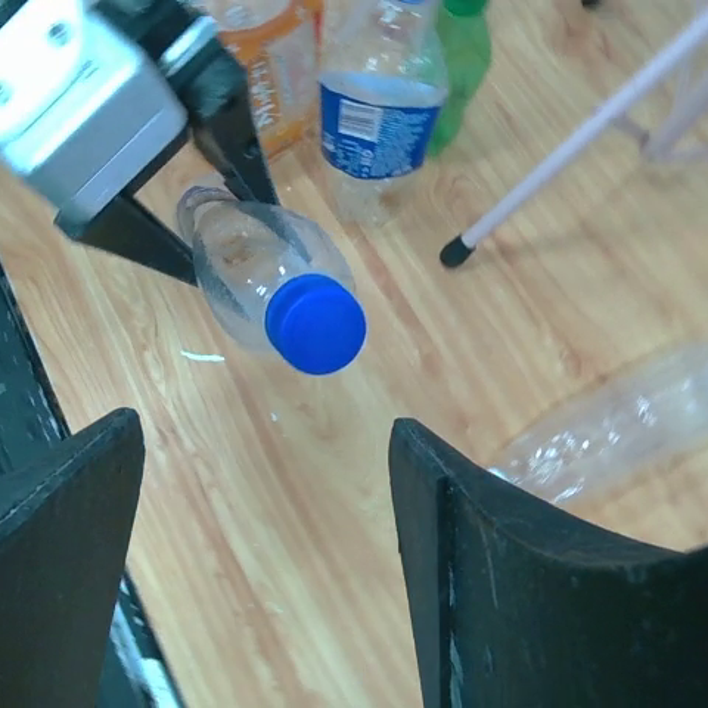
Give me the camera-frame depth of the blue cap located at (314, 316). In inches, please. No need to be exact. 8 in
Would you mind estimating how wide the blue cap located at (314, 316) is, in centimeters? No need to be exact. 3 cm
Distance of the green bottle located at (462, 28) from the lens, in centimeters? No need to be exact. 42 cm
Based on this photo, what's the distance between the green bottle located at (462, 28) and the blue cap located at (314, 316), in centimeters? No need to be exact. 32 cm
